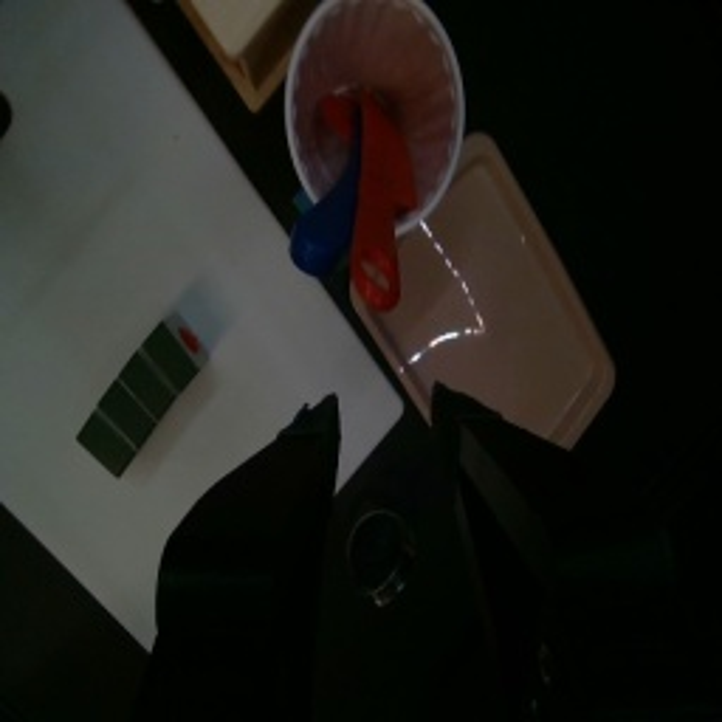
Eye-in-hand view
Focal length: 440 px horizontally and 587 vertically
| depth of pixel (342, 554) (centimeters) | 37.0 |
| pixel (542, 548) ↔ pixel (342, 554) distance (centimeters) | 31.6 |
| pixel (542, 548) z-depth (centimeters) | 7.3 |
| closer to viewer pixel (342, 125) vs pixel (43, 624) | pixel (342, 125) |
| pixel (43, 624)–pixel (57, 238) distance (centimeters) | 22.4 |
